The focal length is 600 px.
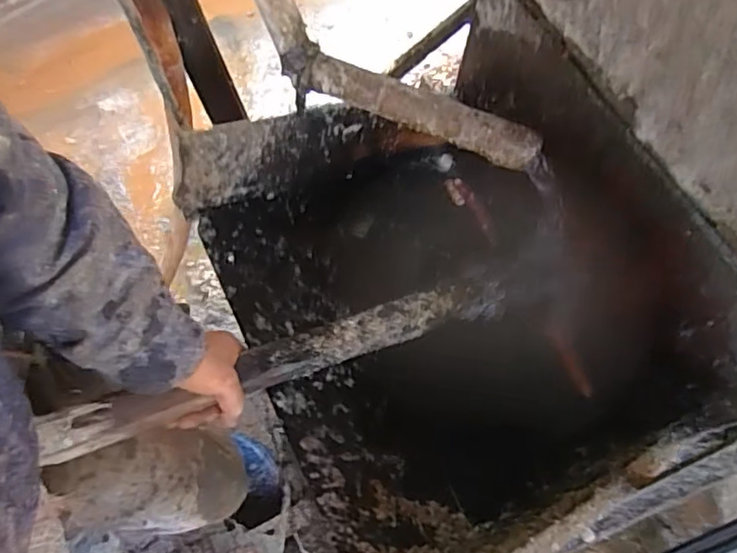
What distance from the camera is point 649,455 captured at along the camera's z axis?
1.909 ft

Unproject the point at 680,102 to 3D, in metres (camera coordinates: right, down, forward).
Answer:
(0.249, -0.140, 0.485)

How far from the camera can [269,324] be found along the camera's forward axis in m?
0.68

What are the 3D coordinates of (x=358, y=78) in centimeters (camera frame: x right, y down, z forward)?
(-1.1, -19.1, 57.2)

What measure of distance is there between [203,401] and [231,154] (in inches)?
10.92

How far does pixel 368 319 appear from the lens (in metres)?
0.64

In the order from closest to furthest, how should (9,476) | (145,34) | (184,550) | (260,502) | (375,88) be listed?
(9,476), (375,88), (145,34), (184,550), (260,502)

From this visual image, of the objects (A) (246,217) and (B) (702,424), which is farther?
(A) (246,217)

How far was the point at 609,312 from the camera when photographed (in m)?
0.71

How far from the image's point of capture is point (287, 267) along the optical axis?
71.4 cm

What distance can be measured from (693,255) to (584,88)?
0.597 feet

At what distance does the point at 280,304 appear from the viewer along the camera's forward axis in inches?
27.26

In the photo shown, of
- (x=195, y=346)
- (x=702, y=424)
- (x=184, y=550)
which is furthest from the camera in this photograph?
(x=184, y=550)

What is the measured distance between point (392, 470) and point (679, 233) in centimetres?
36.0

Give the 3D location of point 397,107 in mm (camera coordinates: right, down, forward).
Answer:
(26, -161, 564)

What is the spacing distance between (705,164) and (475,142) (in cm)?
19.0

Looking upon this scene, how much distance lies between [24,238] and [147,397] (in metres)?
0.19

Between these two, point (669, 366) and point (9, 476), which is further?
point (669, 366)

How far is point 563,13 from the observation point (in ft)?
1.81

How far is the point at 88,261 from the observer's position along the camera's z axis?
43.5 cm

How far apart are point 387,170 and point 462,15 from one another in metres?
0.25

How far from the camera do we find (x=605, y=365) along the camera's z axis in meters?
0.71

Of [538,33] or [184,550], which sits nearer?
[538,33]
